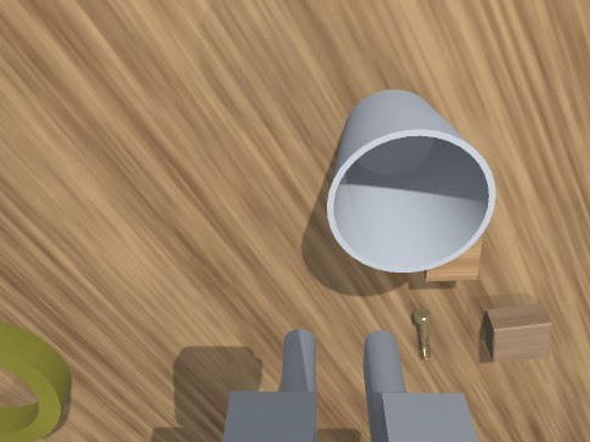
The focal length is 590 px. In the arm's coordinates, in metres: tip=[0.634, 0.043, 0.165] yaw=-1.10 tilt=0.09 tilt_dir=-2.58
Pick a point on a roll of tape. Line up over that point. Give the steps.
Roll of tape: pixel (3, 352)
Going straight down, the gripper lands at: (323, 105)
Gap right in the image ≈ -0.206 m
Gap up in the image ≈ -0.168 m
Image right, in the arm's axes = (cos(yaw), sin(yaw)) = (cos(-1.10), sin(-1.10)) = (0.454, -0.891)
Image up, in the arm's axes = (-sin(yaw), cos(yaw)) = (0.891, 0.454)
Move = gap right · image right + gap up · image up = -0.206 · (0.454, -0.891) + (-0.168) · (0.891, 0.454) = (-0.243, 0.107) m
New position = tip + move = (0.634, 0.043) + (-0.243, 0.107) = (0.391, 0.150) m
Distance to move = √((-0.243)² + 0.107²) = 0.266 m
Already lined up (within 0.02 m)? 0.266 ≥ 0.02, so no
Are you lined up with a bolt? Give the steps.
Bolt: pixel (423, 322)
Going straight down, the gripper lands at: (323, 105)
Gap right in the image ≈ 0.071 m
Gap up in the image ≈ -0.149 m
Image right, in the arm's axes = (cos(yaw), sin(yaw)) = (cos(-1.10), sin(-1.10)) = (0.454, -0.891)
Image up, in the arm's axes = (-sin(yaw), cos(yaw)) = (0.891, 0.454)
Move = gap right · image right + gap up · image up = 0.071 · (0.454, -0.891) + (-0.149) · (0.891, 0.454) = (-0.101, -0.131) m
New position = tip + move = (0.634, 0.043) + (-0.101, -0.131) = (0.533, -0.088) m
Distance to move = √((-0.101)² + (-0.131)²) = 0.165 m
Lined up (within 0.02 m)? 0.165 ≥ 0.02, so no
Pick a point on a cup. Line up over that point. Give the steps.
Cup: pixel (407, 186)
Going straight down, the gripper lands at: (323, 105)
Gap right in the image ≈ 0.048 m
Gap up in the image ≈ -0.041 m
Image right, in the arm's axes = (cos(yaw), sin(yaw)) = (cos(-1.10), sin(-1.10)) = (0.454, -0.891)
Image up, in the arm's axes = (-sin(yaw), cos(yaw)) = (0.891, 0.454)
Move = gap right · image right + gap up · image up = 0.048 · (0.454, -0.891) + (-0.041) · (0.891, 0.454) = (-0.015, -0.061) m
New position = tip + move = (0.634, 0.043) + (-0.015, -0.061) = (0.619, -0.018) m
Distance to move = √((-0.015)² + (-0.061)²) = 0.063 m
Already lined up (within 0.02 m)? 0.063 ≥ 0.02, so no
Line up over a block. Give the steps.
Block: pixel (518, 333)
Going straight down, the gripper lands at: (323, 105)
Gap right in the image ≈ 0.132 m
Gap up in the image ≈ -0.148 m
Image right, in the arm's axes = (cos(yaw), sin(yaw)) = (cos(-1.10), sin(-1.10)) = (0.454, -0.891)
Image up, in the arm's axes = (-sin(yaw), cos(yaw)) = (0.891, 0.454)
Move = gap right · image right + gap up · image up = 0.132 · (0.454, -0.891) + (-0.148) · (0.891, 0.454) = (-0.072, -0.185) m
New position = tip + move = (0.634, 0.043) + (-0.072, -0.185) = (0.562, -0.142) m
Distance to move = √((-0.072)² + (-0.185)²) = 0.199 m
Already lined up (within 0.02 m)? 0.199 ≥ 0.02, so no
